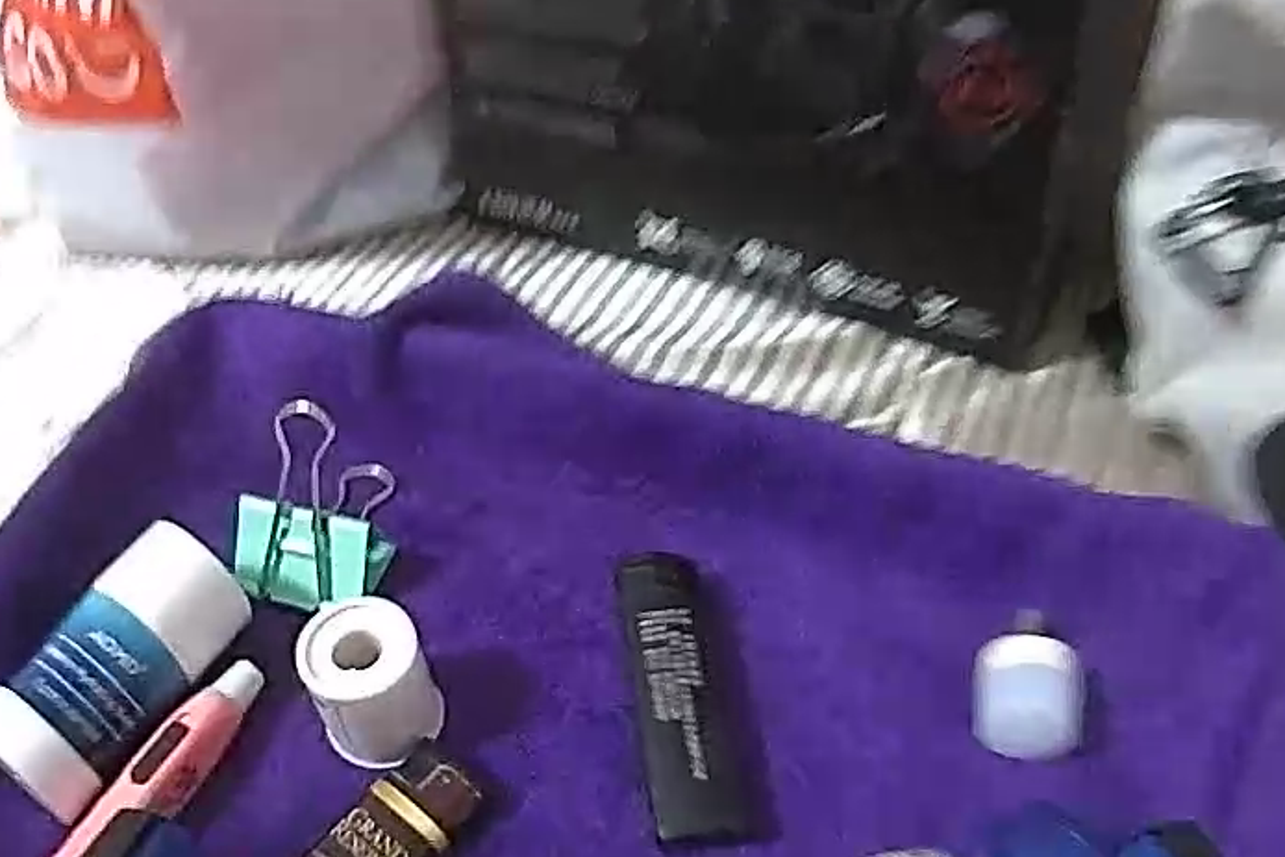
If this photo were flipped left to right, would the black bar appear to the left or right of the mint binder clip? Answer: left
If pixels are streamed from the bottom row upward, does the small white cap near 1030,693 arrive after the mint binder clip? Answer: no
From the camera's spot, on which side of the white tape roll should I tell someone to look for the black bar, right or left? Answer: right
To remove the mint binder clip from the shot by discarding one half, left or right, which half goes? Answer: left
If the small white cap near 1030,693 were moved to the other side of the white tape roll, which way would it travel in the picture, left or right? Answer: left
